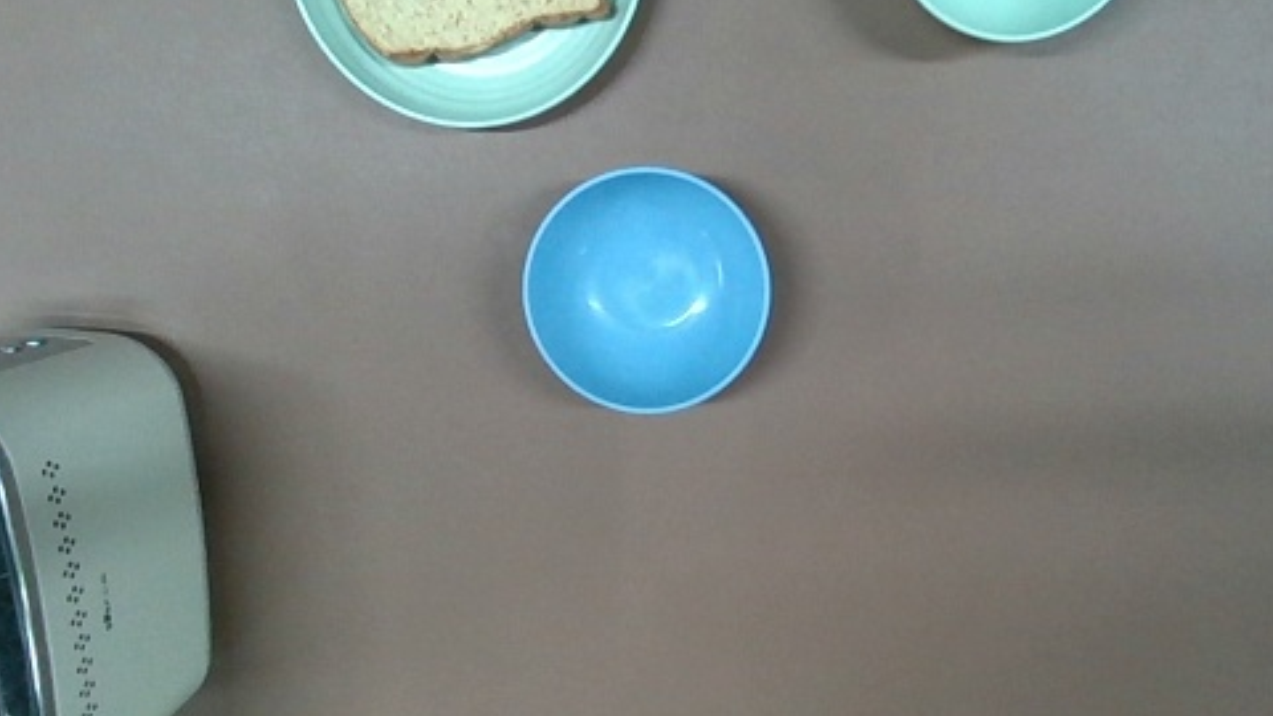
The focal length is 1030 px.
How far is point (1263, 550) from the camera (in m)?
0.638
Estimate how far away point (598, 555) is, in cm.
65.7
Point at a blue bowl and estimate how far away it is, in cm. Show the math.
Pixel: (645, 269)
Edge pixels: (523, 290), (770, 290)
Apparent size = 770 - 523 = 247 px
Physical size ~ 13.6 cm
Distance from the camera = focal length * physical size / apparent size = 1030 * 13.6 / 247 = 56.7 cm
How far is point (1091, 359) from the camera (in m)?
0.615
